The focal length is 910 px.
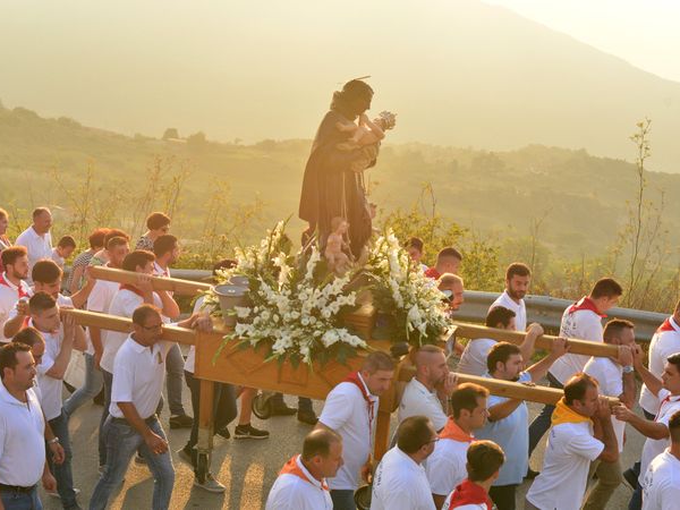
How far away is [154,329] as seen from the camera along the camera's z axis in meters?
6.82

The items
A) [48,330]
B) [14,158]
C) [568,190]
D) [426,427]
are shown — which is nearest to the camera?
[426,427]

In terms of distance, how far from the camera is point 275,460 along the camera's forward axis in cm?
841

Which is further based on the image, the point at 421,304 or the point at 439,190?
the point at 439,190

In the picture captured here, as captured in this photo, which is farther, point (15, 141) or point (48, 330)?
point (15, 141)

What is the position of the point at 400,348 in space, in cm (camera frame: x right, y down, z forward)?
(47, 72, 698)

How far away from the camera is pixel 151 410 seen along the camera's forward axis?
22.7 ft

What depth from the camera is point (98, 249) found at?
10196 millimetres

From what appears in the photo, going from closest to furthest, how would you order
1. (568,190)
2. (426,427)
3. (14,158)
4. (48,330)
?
(426,427) < (48,330) < (14,158) < (568,190)

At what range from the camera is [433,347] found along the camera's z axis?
6673 mm

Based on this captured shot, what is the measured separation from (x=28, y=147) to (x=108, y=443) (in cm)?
4513

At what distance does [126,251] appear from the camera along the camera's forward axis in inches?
361

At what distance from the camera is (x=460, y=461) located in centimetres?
592

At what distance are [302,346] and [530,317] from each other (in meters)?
5.35

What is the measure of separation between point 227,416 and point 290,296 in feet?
5.75

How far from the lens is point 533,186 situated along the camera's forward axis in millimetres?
54467

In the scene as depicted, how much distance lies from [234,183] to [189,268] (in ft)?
109

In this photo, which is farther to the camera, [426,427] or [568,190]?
[568,190]

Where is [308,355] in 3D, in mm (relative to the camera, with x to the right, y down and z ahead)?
(-235, 757, 6849)

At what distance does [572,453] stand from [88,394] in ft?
14.4

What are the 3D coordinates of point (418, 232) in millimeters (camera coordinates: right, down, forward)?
(1214, -341, 13958)

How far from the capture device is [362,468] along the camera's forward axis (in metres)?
6.67

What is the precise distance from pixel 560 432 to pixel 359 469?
1443 millimetres
